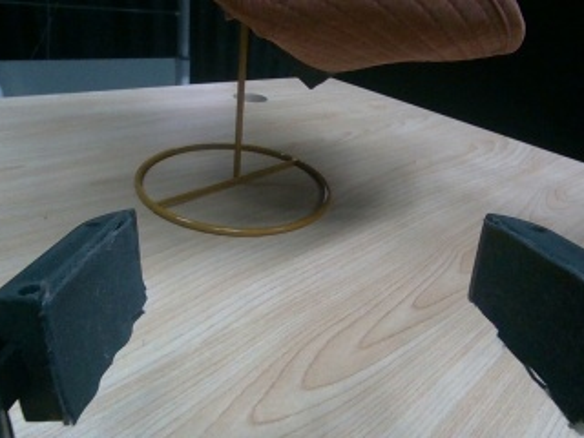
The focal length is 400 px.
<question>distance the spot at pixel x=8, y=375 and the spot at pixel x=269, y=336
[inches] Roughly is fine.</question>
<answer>6</answer>
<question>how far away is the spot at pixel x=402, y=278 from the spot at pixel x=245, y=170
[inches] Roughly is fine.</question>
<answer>7</answer>
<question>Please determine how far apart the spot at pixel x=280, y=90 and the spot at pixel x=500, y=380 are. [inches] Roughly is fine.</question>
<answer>21</answer>
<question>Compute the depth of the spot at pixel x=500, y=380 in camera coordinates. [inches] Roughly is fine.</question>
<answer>7</answer>
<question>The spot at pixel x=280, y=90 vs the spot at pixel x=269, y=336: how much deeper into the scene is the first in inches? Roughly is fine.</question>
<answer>17</answer>
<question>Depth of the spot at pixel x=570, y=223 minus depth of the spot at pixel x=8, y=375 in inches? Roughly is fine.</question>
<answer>12</answer>
